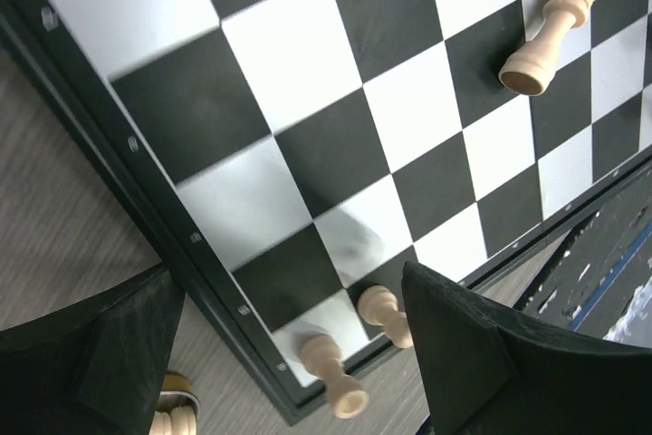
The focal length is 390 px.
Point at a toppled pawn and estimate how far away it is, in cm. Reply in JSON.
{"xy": [346, 394], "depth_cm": 15.2}
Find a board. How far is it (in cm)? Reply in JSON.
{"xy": [314, 124], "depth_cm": 14.7}
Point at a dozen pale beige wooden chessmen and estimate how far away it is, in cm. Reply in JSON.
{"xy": [527, 72], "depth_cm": 15.7}
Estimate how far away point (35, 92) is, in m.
0.117
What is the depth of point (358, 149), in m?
0.157
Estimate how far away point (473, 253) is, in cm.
20.4
